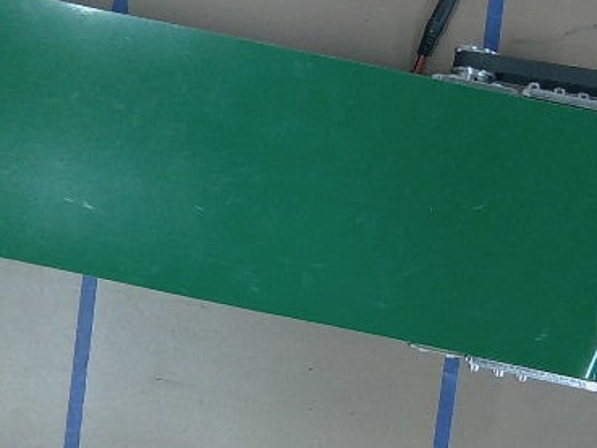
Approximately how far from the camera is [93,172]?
438mm

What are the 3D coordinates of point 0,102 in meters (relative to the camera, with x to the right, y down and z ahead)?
(-0.169, -0.069, 0.442)

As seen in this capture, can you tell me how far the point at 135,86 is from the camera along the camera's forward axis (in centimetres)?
43.5

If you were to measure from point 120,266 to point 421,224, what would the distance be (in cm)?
17.4

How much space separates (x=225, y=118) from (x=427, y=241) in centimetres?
13.5

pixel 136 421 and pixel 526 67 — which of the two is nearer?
pixel 526 67

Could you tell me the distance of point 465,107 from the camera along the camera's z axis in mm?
417

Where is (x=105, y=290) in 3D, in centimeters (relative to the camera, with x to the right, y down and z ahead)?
(-12.8, 4.4, 50.9)

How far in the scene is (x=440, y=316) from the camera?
0.42 metres

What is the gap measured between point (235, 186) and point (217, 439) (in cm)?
18.3

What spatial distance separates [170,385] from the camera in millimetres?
507

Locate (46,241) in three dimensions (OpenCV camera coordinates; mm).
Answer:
(-144, 10, 441)

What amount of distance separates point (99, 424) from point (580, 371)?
1.029 ft

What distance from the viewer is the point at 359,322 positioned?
0.43 metres

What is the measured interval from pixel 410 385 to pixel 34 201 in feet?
0.85

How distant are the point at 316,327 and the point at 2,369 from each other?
21.3cm

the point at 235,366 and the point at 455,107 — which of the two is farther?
the point at 235,366

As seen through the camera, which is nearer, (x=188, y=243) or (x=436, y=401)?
(x=188, y=243)

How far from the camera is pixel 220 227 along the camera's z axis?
43.3cm

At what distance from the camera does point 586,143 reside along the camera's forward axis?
411mm

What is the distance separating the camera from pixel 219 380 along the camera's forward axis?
50.4cm
